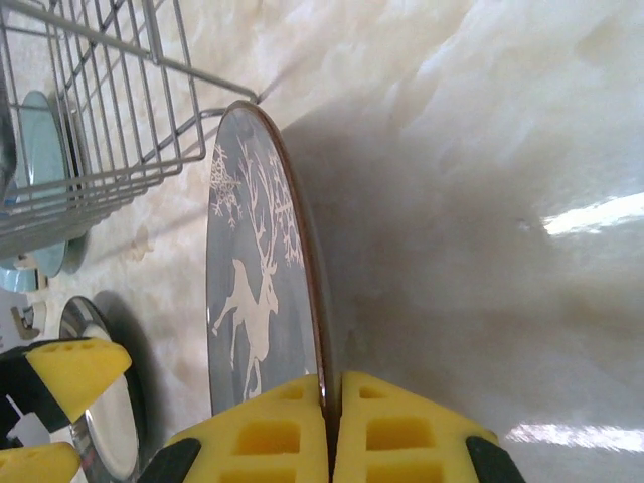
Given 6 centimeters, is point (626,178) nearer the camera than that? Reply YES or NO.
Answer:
NO
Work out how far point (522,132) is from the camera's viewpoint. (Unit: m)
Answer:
~0.131 meters
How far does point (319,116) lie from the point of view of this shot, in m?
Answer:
~0.191 meters
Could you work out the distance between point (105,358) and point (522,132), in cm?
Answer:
~28.2 centimeters
